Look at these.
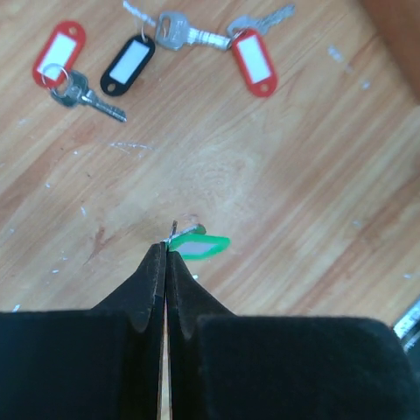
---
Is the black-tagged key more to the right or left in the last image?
left
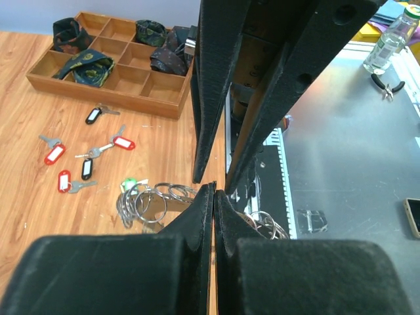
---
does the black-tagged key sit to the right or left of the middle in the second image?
left
